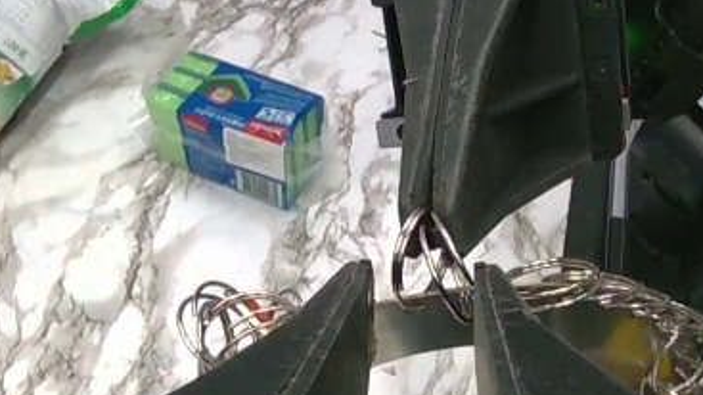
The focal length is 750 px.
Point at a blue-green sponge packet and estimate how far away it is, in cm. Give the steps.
Pixel: (238, 127)
Edges: (147, 93), (323, 160)
Span in pixels = sqrt((323 - 147)^2 + (160 - 93)^2) = 188 px
Actual span ≈ 14.0 cm
Depth = focal length * actual span / span in pixels = 750 * 14.0 / 188 = 55.9 cm
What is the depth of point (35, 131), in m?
0.617
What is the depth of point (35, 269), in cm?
53.7
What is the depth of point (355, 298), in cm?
12.3
